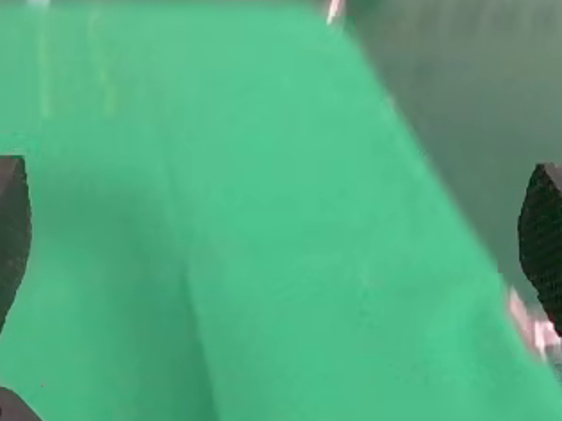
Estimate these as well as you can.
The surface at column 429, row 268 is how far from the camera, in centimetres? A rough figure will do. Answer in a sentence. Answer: Its depth is about 78 centimetres.
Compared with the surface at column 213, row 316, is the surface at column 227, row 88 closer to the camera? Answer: nope
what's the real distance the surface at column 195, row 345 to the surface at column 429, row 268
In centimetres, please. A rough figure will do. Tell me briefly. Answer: Looks like 24 centimetres.
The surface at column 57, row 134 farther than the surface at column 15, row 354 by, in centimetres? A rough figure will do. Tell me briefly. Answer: Estimated 19 centimetres.
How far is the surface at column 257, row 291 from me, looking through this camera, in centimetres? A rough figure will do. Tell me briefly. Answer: 75 centimetres or so.
